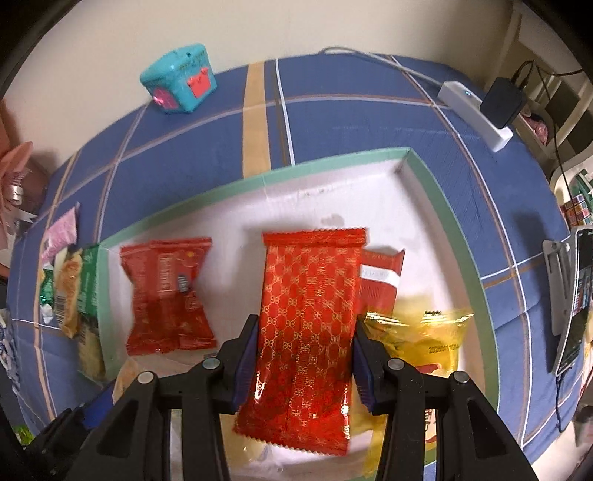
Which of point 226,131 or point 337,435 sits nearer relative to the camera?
point 337,435

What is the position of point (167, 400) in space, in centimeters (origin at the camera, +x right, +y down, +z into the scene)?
(-4.9, 5.2, 6.2)

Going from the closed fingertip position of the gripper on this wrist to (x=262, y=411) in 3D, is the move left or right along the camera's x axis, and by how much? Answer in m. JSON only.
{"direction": "left", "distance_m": 0.021}

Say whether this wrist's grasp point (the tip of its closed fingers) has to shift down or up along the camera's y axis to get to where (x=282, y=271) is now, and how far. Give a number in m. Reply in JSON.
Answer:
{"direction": "up", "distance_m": 0.031}

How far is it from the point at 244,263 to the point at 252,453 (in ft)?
0.495

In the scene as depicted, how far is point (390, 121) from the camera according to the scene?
0.657 feet

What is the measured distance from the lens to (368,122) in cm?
20.0

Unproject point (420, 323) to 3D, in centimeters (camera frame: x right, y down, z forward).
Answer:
(7.2, 3.7, 11.9)

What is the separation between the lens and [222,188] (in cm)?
15.5

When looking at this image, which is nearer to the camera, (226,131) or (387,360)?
(387,360)

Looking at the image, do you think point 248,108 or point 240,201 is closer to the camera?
point 240,201

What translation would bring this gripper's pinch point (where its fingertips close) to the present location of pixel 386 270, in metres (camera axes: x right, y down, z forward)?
(0.051, -0.030, 0.002)

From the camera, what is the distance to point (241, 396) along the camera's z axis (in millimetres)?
75

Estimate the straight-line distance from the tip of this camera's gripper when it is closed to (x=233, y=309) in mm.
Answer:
57

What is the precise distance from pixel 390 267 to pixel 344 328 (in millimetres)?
51

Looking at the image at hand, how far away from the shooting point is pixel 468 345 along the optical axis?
13.1cm

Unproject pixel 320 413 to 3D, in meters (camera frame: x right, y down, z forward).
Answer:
(0.010, 0.075, 0.093)

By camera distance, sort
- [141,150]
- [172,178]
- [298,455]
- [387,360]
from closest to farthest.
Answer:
[387,360] < [298,455] < [172,178] < [141,150]

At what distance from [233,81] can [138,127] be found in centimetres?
16.2

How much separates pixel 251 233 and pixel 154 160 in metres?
0.171

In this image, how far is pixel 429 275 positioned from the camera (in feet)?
0.504

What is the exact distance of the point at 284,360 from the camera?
0.343 ft

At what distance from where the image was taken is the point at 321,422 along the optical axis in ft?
0.301

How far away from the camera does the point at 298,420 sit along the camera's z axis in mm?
94

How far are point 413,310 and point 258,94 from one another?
289 mm

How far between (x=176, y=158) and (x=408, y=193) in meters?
0.236

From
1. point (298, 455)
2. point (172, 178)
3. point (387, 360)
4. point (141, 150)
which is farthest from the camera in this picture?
point (141, 150)
